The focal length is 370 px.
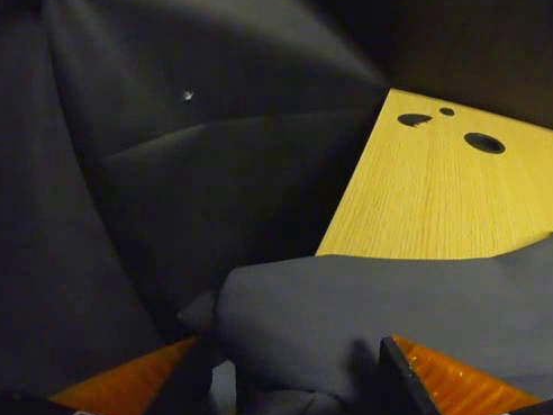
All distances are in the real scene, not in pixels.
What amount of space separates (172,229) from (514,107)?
547mm

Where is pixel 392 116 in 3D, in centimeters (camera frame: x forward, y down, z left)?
(43.8, -13.4, -15.2)

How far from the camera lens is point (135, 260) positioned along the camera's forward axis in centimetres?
49.2

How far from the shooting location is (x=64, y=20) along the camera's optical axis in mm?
303

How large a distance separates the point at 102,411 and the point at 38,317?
0.386 metres

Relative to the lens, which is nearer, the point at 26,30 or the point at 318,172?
the point at 26,30

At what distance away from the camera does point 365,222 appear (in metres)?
0.278

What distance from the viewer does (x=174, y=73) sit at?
407mm

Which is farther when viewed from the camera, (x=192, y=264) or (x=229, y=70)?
(x=192, y=264)

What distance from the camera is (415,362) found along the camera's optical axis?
122 millimetres

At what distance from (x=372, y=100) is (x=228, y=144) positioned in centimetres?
22.8

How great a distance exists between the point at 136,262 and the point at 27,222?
0.184 m

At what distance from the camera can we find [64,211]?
38.7 cm

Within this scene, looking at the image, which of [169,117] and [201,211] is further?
[201,211]

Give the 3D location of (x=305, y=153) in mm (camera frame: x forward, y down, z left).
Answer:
(536, -92, -43)

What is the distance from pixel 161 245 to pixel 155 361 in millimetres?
401

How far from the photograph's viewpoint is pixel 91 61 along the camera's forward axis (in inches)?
13.56

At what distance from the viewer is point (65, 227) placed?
391 mm

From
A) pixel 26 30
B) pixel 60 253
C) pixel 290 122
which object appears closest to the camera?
pixel 26 30

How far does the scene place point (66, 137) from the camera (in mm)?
370

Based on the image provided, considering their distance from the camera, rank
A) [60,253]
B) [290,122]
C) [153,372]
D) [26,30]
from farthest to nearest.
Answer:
[290,122] > [60,253] > [26,30] > [153,372]

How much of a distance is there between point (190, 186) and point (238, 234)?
0.418 feet

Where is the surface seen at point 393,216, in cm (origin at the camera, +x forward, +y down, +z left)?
(28.2, 0.9, -9.5)
